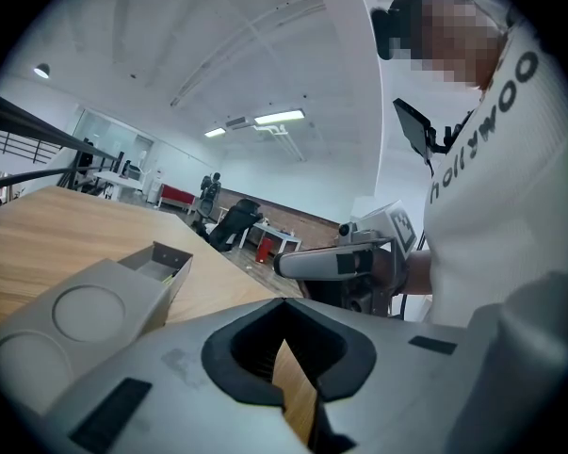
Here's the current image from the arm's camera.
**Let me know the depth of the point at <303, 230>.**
3.49 meters.

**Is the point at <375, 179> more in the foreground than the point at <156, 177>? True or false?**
True.

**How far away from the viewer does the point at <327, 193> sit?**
3.30 meters.

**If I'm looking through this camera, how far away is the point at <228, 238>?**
1.66 meters.

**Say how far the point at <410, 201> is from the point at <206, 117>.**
6.02 meters.

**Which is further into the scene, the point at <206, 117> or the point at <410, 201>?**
The point at <206, 117>.

